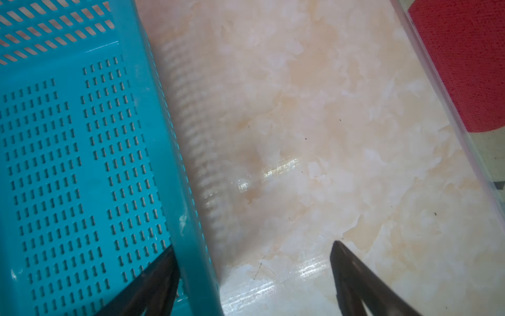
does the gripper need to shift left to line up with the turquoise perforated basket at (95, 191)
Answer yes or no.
yes

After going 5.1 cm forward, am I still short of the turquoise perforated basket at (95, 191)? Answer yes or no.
yes

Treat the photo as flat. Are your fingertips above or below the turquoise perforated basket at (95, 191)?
below

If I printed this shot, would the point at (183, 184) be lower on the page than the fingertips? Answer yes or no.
no

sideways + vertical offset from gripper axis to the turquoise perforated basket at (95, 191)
left 15.9 cm and down 2.7 cm

